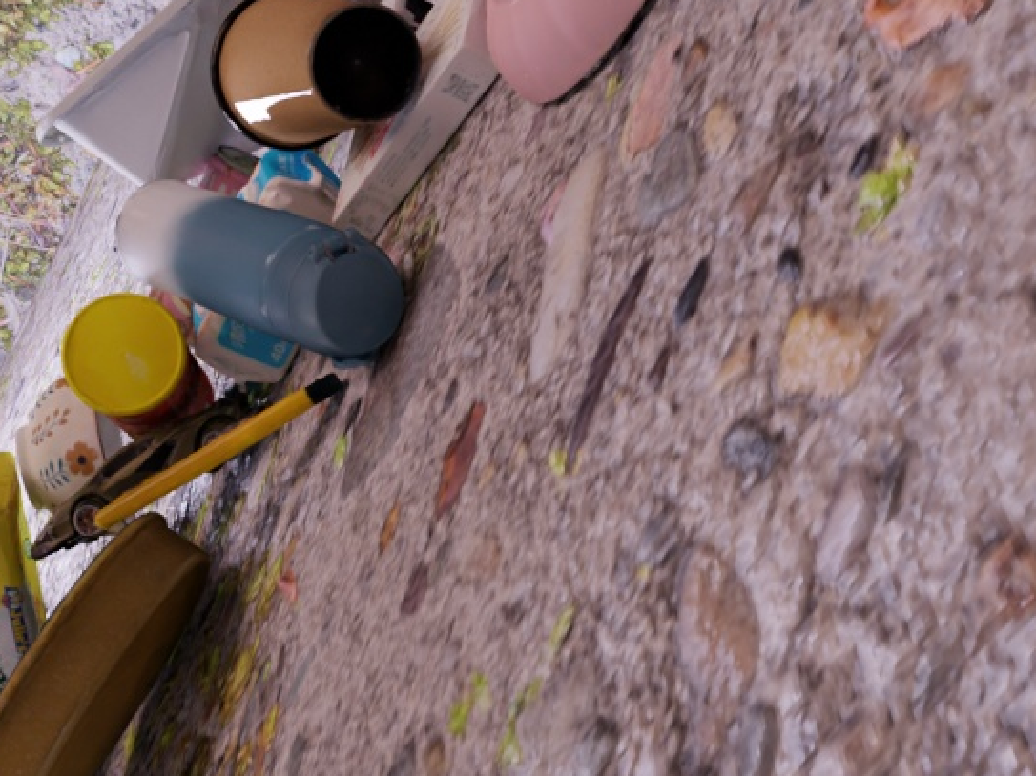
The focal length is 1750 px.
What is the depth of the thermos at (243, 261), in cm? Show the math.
Edges: (117, 219), (403, 315)
Actual size across the view ≈ 15.8 cm
Apparent size = √((403 - 117)² + (315 - 219)²) = 302 px
Depth = focal length × actual size / apparent size = 1750 × 15.8 / 302 = 91.6 cm
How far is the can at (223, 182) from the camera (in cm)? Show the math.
Edges: (254, 154), (187, 339)
Actual size across the view ≈ 14.7 cm
Apparent size = √((254 - 187)² + (339 - 154)²) = 197 px
Depth = focal length × actual size / apparent size = 1750 × 14.7 / 197 = 130.6 cm
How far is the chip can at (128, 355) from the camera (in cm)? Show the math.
Edges: (96, 299), (162, 428)
Actual size across the view ≈ 9.1 cm
Apparent size = √((162 - 96)² + (428 - 299)²) = 145 px
Depth = focal length × actual size / apparent size = 1750 × 9.1 / 145 = 109.8 cm
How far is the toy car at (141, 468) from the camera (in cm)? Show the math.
Edges: (31, 558), (246, 385)
Actual size across the view ≈ 16.2 cm
Apparent size = √((246 - 31)² + (558 - 385)²) = 276 px
Depth = focal length × actual size / apparent size = 1750 × 16.2 / 276 = 102.7 cm
